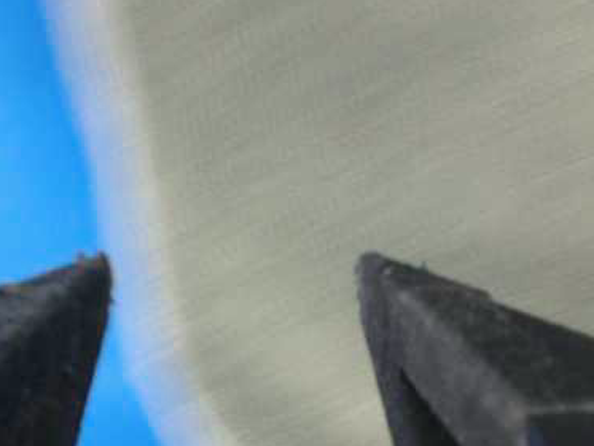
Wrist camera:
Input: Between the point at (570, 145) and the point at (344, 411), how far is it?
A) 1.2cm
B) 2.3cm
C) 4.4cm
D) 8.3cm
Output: D)
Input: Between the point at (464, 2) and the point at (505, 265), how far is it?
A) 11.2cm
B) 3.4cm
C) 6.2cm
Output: C)
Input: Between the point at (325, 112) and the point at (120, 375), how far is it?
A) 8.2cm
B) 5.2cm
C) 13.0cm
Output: A)
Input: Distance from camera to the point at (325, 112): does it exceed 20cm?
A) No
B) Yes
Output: B)
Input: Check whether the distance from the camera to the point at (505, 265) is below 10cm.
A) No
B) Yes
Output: A)
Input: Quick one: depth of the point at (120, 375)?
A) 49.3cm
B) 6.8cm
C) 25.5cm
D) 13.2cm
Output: C)
